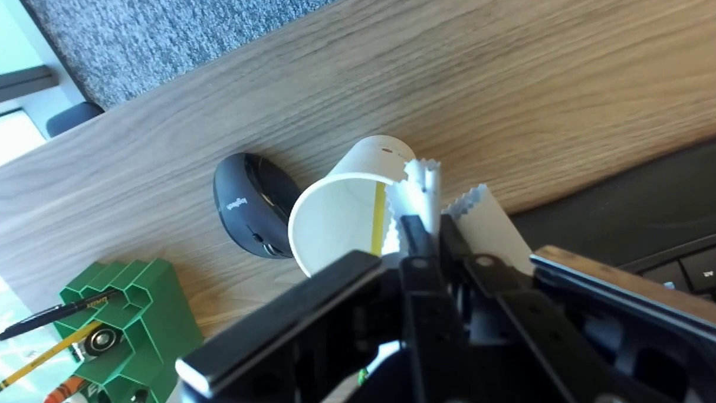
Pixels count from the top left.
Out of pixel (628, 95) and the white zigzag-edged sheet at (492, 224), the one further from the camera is pixel (628, 95).
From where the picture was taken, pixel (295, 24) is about 316 mm away.
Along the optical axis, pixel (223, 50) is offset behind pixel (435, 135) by 784 mm.
